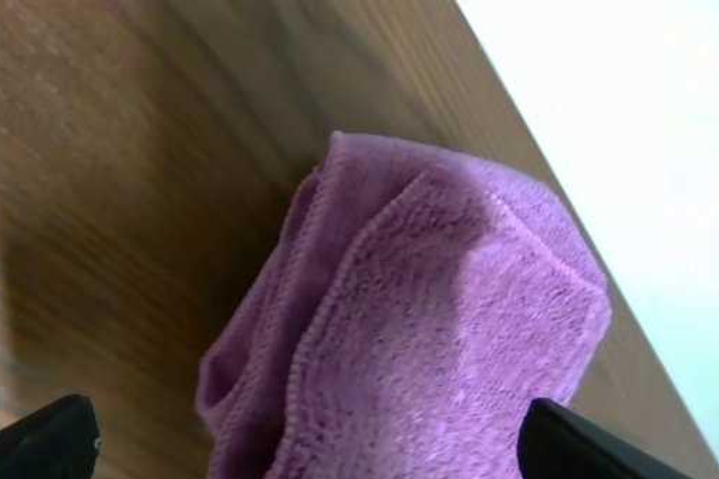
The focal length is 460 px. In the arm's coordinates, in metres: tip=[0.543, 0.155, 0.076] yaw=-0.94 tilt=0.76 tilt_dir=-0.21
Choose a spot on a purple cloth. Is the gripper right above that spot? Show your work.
Purple cloth: pixel (414, 341)
Going straight down, the gripper lands at: (163, 355)
Gap right in the image: about 0.059 m
Gap up in the image: about 0.009 m
Image right, in the arm's axes = (cos(yaw), sin(yaw)) = (cos(-0.94), sin(-0.94)) = (0.590, -0.808)
Image up, in the arm's axes = (-sin(yaw), cos(yaw)) = (0.808, 0.590)
Move = gap right * image right + gap up * image up = 0.059 * (0.590, -0.808) + 0.009 * (0.808, 0.590) = (0.042, -0.042) m
New position = tip + move = (0.543, 0.155) + (0.042, -0.042) = (0.585, 0.113) m
Length of the move = sqrt(0.042^2 + (-0.042)^2) = 0.059 m
Lined up (within 0.02 m)? 0.059 >= 0.02, so no
